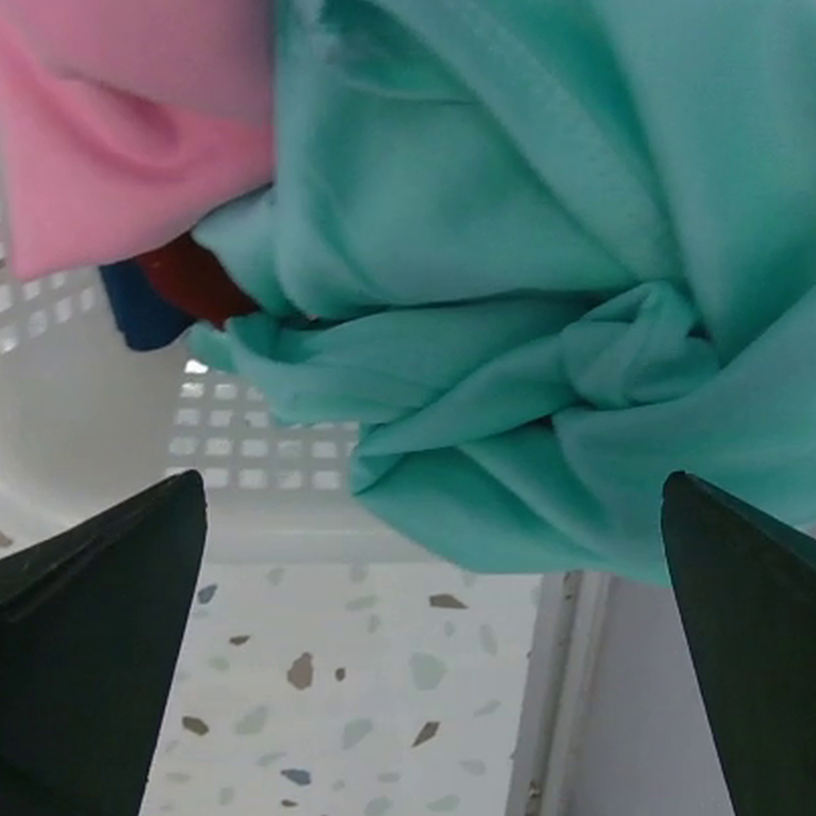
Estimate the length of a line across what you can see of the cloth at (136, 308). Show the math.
Real span: about 2.9 cm
Edge pixels: (101, 276), (173, 343)
Span in pixels = sqrt((173 - 101)^2 + (343 - 276)^2) = 98 px
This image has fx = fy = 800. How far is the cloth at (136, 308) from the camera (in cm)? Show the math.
Depth = focal length * real span / span in pixels = 800 * 2.9 / 98 = 23.7 cm
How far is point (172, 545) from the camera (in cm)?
12.9
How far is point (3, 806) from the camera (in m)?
0.081
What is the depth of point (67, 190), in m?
0.178
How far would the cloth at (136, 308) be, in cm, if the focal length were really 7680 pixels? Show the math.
Depth = focal length * real span / span in pixels = 7680 * 2.9 / 98 = 227.3 cm
